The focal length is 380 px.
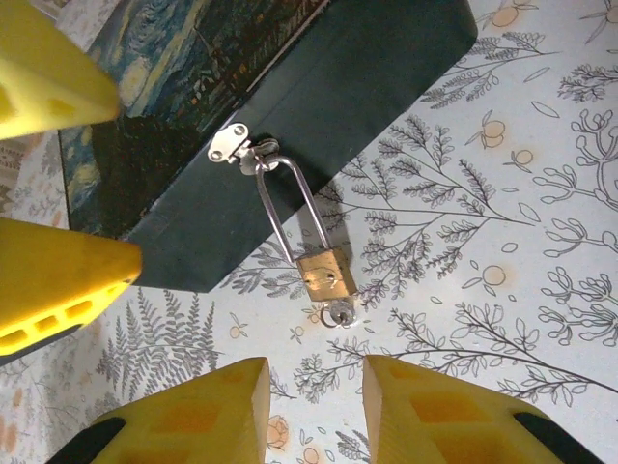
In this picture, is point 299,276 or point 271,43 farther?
point 299,276

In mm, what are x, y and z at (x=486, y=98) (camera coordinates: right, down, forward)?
(86, -66, 184)

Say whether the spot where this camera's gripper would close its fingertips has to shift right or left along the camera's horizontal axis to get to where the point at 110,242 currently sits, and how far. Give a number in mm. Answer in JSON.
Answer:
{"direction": "left", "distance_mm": 86}

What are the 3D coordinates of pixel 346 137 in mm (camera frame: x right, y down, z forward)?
(18, -50, 203)

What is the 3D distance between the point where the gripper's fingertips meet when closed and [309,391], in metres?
0.12

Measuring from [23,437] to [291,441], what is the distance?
0.35 m

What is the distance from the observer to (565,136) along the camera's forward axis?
160mm

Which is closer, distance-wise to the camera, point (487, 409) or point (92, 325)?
point (487, 409)

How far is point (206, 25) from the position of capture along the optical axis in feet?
0.60

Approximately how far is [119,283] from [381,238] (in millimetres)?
126

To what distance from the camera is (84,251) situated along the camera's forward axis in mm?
146

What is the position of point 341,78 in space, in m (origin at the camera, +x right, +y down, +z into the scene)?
(0.013, -0.069, 0.169)

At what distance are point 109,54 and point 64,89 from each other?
0.20m

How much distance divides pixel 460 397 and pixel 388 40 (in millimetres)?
148

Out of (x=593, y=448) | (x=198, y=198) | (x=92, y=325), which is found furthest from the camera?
(x=92, y=325)

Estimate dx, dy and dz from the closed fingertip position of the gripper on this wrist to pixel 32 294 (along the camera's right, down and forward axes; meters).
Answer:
(-0.095, -0.015, 0.032)

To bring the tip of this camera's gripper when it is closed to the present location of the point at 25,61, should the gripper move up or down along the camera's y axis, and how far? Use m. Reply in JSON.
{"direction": "up", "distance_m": 0.071}

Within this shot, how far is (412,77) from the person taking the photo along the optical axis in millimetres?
190

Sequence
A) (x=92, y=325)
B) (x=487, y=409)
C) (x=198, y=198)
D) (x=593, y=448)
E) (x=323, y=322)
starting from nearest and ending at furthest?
(x=487, y=409)
(x=593, y=448)
(x=198, y=198)
(x=323, y=322)
(x=92, y=325)

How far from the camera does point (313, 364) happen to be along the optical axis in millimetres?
207

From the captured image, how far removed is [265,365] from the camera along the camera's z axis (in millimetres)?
87

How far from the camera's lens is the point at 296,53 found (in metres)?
0.15

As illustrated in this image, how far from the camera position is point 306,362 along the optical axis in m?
0.21

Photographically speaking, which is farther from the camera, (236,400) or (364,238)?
(364,238)

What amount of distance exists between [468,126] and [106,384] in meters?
0.34

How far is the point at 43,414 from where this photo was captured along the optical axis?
37.0 centimetres

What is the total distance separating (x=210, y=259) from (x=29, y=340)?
0.11 m
